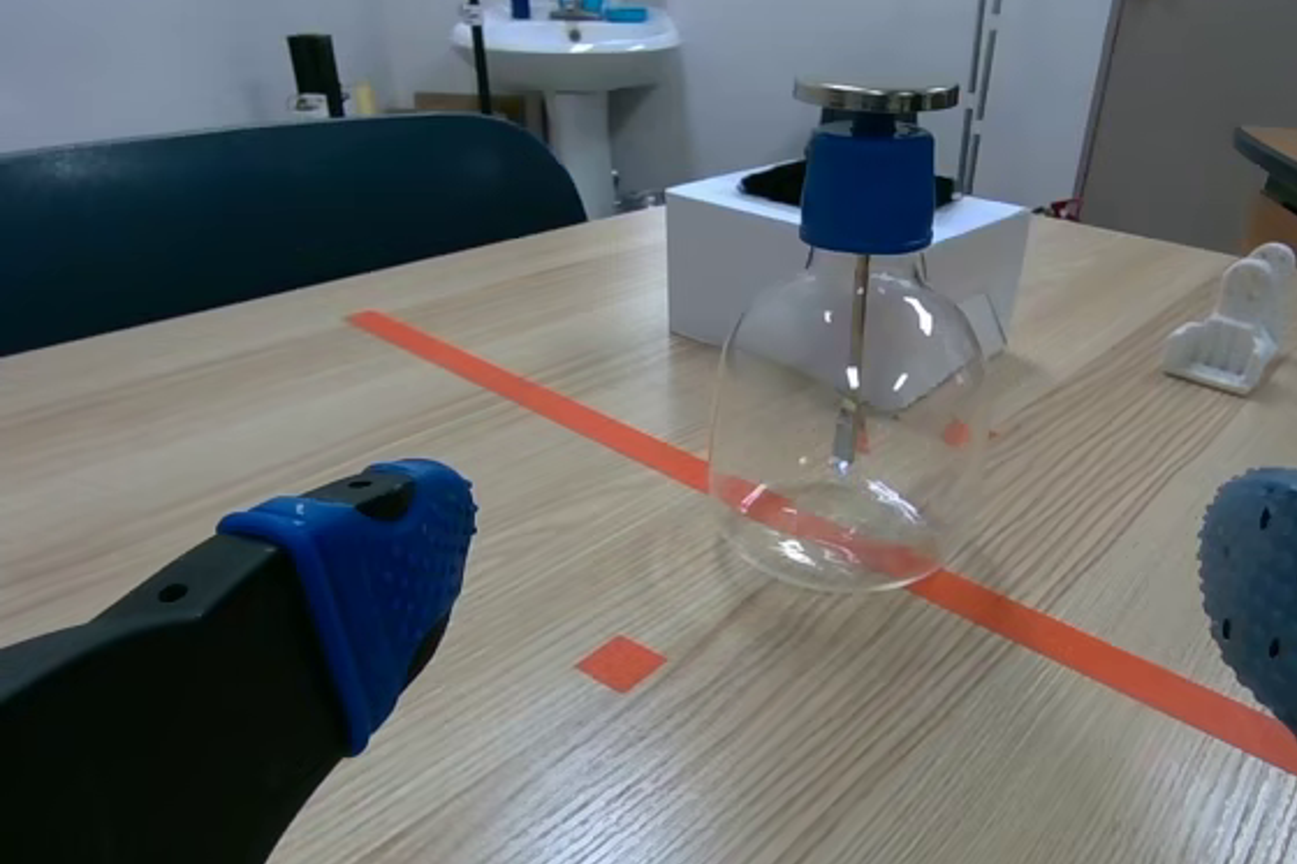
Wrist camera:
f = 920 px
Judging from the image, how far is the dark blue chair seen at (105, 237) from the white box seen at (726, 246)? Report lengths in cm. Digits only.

35.6

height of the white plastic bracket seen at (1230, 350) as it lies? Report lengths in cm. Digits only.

6.1

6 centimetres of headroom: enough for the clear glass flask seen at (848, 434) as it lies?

No.

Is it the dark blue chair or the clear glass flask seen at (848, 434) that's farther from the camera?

dark blue chair

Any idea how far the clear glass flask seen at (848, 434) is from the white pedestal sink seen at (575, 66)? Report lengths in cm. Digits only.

226.8

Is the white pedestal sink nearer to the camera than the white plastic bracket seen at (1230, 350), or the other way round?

white plastic bracket

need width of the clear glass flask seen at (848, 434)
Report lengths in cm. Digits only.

8.5

